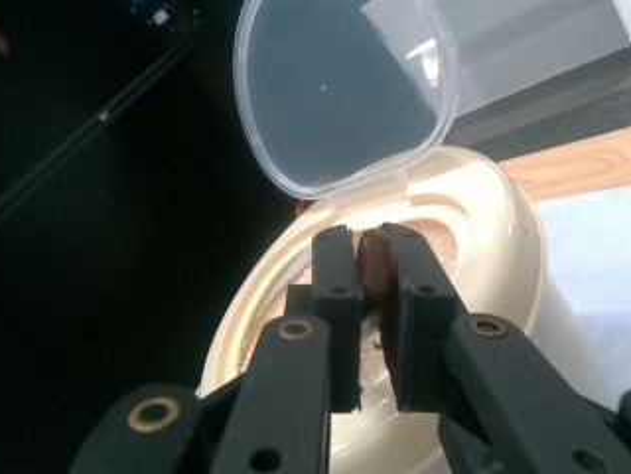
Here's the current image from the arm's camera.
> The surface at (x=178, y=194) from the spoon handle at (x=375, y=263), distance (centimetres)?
131
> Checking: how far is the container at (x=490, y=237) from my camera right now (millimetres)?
166
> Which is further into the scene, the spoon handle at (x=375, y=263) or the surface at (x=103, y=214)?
surface at (x=103, y=214)
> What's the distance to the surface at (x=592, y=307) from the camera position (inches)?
11
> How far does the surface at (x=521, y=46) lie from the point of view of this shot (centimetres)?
165
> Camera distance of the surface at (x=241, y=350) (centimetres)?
25
